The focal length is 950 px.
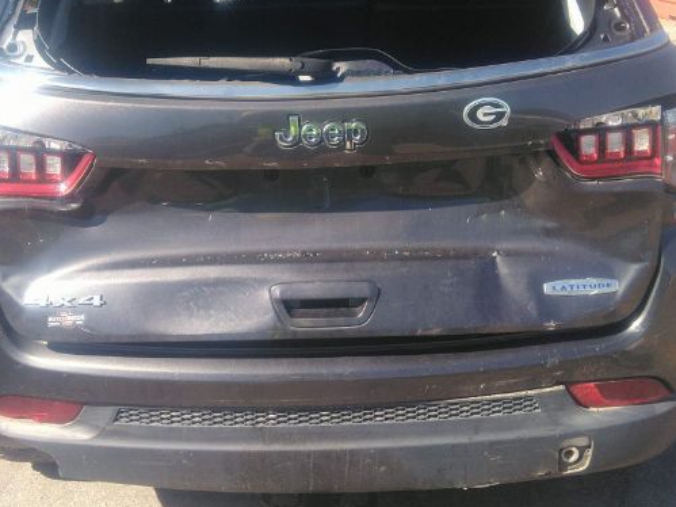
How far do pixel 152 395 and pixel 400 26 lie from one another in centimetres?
144

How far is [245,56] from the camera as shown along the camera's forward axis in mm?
2604

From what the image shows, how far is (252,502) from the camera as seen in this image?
2.98 m

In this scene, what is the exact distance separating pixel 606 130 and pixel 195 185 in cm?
96

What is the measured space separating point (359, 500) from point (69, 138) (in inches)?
46.1

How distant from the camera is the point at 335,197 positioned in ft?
7.26

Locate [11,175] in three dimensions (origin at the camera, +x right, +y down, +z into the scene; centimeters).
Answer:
(-77, -18, 221)

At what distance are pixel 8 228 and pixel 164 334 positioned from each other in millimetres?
461

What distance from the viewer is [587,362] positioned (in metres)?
2.22

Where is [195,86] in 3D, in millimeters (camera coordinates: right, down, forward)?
(-326, -384, 2147)

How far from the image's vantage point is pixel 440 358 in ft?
7.17

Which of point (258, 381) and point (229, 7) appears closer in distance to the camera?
point (258, 381)

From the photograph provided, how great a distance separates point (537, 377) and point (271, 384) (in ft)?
1.98

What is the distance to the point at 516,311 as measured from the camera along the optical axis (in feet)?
7.15

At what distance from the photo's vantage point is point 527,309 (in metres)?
2.18

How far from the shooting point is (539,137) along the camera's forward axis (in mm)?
2159

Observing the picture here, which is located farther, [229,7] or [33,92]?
[229,7]

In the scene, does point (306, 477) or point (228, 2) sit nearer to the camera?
point (306, 477)

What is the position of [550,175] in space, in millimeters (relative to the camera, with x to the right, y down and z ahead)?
(488, -180, 2202)

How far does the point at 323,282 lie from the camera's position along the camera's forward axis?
84.9 inches

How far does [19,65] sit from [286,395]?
1.04 meters
